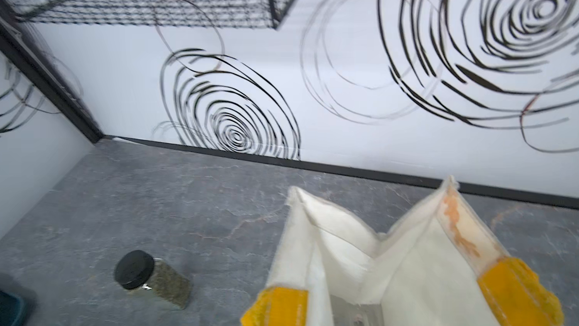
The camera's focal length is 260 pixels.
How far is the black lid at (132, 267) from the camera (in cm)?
32.1
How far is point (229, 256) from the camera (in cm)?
42.2
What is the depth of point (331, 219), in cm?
18.6
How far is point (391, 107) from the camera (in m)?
0.407
